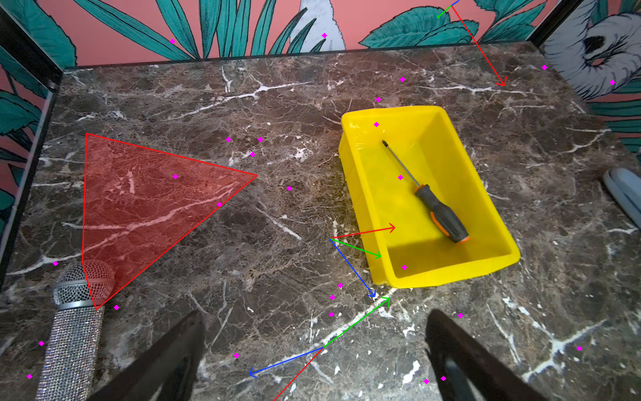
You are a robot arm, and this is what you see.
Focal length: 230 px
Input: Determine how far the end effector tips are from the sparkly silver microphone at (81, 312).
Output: 293 millimeters
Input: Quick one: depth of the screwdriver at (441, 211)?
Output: 341 millimeters
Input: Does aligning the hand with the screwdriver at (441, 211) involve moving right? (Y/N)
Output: Y
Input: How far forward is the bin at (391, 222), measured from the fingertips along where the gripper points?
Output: 237 millimeters
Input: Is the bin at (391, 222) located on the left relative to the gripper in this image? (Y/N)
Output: N
